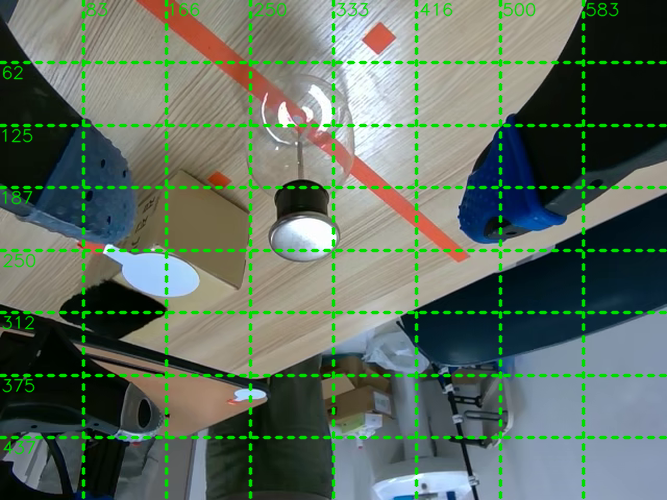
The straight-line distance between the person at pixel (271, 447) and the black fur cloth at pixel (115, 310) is 89cm.
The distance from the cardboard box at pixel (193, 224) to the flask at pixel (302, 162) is 16cm.
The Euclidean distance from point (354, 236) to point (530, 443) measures 181cm.
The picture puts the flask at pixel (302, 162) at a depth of 30cm.
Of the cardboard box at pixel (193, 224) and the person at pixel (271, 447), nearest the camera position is the cardboard box.
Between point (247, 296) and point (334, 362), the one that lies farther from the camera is point (334, 362).
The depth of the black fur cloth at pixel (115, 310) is 42cm.
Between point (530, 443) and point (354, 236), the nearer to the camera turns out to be point (354, 236).
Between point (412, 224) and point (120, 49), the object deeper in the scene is point (412, 224).
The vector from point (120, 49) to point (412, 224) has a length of 35cm.
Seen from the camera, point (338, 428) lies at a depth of 221cm.
